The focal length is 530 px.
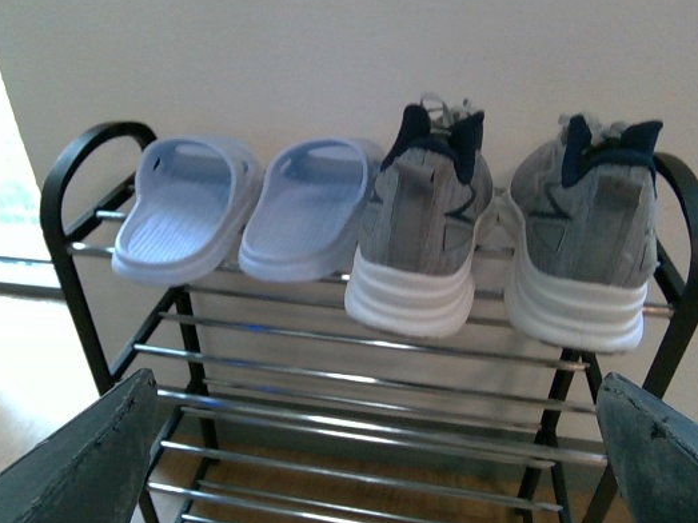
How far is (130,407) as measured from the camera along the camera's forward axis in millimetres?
85

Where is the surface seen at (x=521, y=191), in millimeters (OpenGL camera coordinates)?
(115, 47, -359)

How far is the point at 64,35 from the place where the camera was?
1.646 feet

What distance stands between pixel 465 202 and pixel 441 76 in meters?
0.183

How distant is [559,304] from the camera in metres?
0.313

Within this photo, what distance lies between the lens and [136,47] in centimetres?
49.5

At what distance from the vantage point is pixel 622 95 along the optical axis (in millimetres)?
451

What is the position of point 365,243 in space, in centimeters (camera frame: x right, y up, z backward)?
(1.0, 1.2, -34.4)

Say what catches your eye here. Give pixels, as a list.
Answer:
- chrome rods (347, 423)
- shoe rack (375, 390)

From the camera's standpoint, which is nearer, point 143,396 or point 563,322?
point 143,396

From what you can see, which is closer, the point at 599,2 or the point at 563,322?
the point at 563,322

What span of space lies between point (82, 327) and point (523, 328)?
340 millimetres

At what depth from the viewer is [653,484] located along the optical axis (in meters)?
0.085

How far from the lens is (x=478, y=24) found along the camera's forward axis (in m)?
0.438

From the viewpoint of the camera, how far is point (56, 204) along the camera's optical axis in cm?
38.5

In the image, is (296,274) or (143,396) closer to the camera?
(143,396)

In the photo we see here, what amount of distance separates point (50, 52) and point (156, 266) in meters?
0.295

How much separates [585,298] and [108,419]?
284 millimetres
